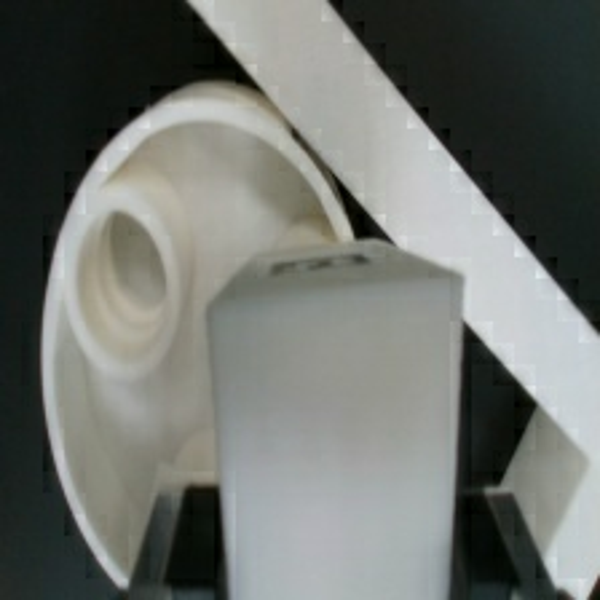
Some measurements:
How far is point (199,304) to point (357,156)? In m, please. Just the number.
0.064
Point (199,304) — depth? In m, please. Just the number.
0.148
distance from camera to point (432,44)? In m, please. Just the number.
0.145
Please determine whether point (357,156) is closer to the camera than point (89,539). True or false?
true
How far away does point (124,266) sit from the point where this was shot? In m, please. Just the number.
0.150
